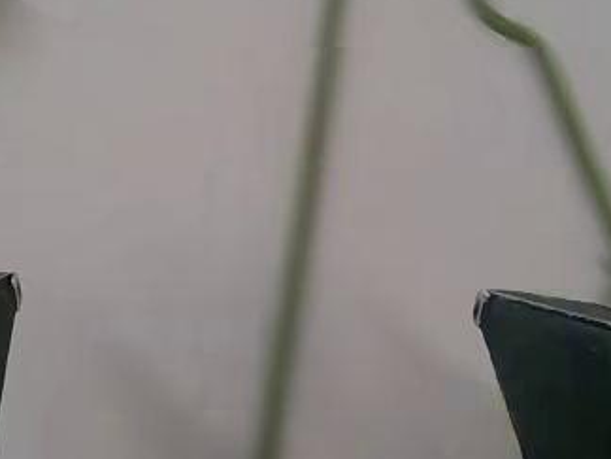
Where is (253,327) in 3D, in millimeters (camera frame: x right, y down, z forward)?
(-12, 22, 166)

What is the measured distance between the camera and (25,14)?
0.21 metres

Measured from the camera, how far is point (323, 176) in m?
0.19

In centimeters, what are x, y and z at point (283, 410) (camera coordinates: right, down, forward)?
(-0.5, 3.8, 15.7)

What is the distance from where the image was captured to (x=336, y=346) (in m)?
0.17

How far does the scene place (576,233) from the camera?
193 mm

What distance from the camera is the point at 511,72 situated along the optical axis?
222 mm

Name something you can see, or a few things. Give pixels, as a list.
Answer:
- wire hanger (308,184)

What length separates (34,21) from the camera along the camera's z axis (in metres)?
0.21

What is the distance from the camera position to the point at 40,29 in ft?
0.68

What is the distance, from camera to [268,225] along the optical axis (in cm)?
18.3
